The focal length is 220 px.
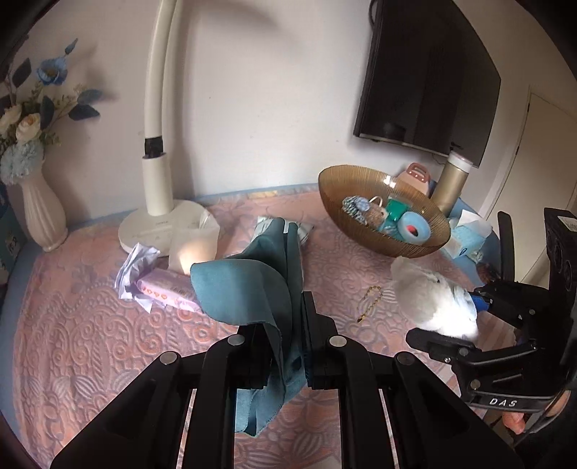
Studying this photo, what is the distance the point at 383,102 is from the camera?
352 millimetres

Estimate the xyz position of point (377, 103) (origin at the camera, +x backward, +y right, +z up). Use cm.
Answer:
(-34.9, 18.1, 27.0)

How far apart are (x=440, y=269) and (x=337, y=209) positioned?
239mm

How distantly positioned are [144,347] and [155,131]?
295 millimetres

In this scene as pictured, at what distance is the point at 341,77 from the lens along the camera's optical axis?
1.253 ft

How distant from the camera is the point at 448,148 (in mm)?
547

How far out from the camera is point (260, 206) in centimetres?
40.8

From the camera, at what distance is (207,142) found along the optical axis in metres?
0.371

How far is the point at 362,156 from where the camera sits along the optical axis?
55.9 centimetres

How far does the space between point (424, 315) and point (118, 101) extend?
0.475m

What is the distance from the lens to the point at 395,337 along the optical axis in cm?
23.4

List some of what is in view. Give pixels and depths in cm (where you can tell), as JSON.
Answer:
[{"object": "brown ribbed bowl", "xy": [364, 177], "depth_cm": 47.0}, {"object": "clear bag", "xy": [193, 245]}, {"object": "pink table mat", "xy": [90, 343]}, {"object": "purple tissue pack", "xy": [166, 292], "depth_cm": 20.5}, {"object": "teal cloth", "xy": [252, 285]}, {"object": "tissue box", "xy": [465, 242], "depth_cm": 36.9}]

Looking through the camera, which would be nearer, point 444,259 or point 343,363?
point 343,363

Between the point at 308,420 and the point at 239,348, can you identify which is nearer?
the point at 239,348

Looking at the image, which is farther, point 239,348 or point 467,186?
point 467,186

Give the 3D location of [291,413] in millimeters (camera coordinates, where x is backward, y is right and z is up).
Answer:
(-160, 6, -159)

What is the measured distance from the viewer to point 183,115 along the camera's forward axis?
12.40 inches

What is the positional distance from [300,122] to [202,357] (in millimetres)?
466
